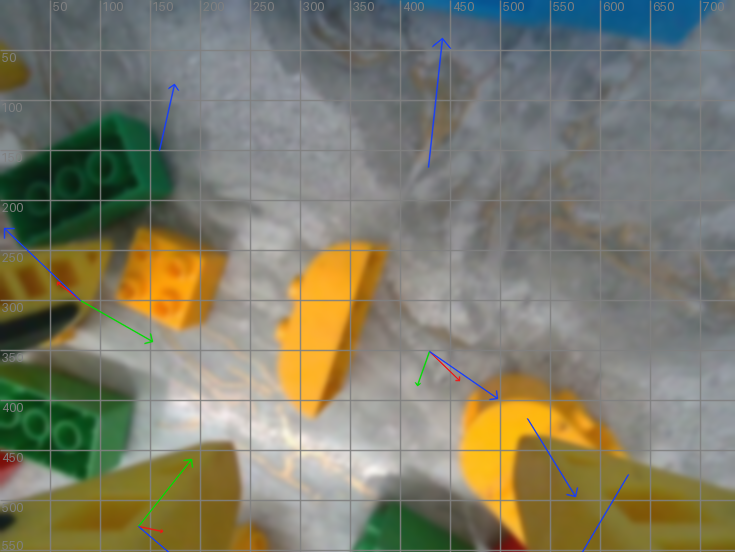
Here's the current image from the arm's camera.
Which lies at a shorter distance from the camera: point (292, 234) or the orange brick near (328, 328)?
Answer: The orange brick near (328, 328), it seems.
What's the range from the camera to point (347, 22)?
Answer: I'd estimate 18.4 cm.
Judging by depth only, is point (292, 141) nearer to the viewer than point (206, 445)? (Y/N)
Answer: N
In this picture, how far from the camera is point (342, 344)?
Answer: Roughly 17.6 cm from the viewpoint.
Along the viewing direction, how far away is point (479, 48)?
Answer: That's 17.4 cm.
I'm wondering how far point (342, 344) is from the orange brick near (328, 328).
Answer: It comes to 1.7 cm.
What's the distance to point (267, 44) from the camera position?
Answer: 19.1 cm.
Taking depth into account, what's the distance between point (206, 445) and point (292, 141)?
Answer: It comes to 13.5 cm.
